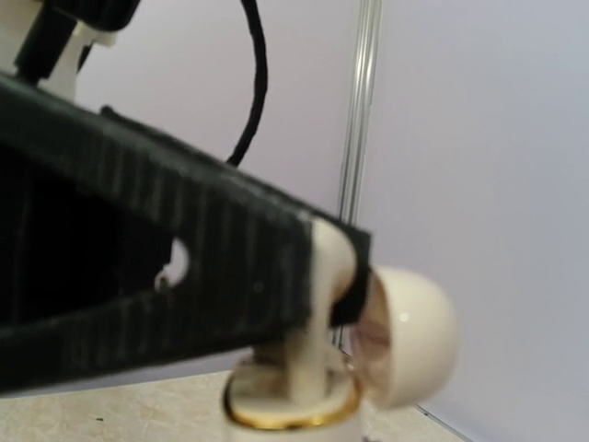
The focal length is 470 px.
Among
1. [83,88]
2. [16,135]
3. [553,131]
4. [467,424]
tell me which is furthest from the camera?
[467,424]

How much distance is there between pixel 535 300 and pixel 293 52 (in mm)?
575

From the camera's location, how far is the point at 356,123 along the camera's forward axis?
909 millimetres

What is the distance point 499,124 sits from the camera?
662 millimetres

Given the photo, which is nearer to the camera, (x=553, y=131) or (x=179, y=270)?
(x=553, y=131)

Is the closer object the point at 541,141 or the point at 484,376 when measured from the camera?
the point at 541,141

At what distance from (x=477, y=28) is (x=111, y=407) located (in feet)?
2.683

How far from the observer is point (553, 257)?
58.8cm

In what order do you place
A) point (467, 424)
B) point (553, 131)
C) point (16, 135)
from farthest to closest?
1. point (467, 424)
2. point (553, 131)
3. point (16, 135)

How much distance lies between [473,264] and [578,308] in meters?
0.181

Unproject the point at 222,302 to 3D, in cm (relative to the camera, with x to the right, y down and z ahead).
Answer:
(-0.8, 1.0, 5.7)

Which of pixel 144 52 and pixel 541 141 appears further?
pixel 144 52

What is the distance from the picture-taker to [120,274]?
10.7 centimetres

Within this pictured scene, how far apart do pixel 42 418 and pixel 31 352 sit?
0.672 meters

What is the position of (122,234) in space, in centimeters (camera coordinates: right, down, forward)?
(-3.9, 0.3, 10.7)

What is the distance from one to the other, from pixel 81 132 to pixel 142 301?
0.026 m

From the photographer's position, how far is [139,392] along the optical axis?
2.321 ft

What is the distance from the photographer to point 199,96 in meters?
0.747

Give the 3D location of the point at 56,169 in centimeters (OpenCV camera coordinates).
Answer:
(-3.5, -0.8, 6.5)

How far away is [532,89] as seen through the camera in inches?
24.10

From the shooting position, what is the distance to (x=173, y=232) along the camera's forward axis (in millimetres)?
60

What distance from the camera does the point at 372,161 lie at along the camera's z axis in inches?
35.59

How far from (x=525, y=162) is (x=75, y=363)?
68.0 centimetres
